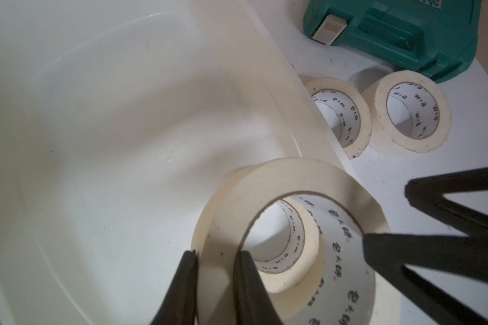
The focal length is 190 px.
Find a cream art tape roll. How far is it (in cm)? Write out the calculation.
Position in the image: (404, 85)
Endpoints: (401, 71), (414, 153)
Apparent size = sqrt((414 - 401)^2 + (153 - 71)^2) = 83 px
True size: about 11.5 cm
Distance from the camera = focal length * true size / apparent size = 190 * 11.5 / 83 = 26.3 cm
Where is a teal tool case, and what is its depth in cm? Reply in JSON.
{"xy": [412, 22], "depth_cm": 27.8}
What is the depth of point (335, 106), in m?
0.292
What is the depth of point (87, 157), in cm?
26.2
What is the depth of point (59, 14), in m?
0.254
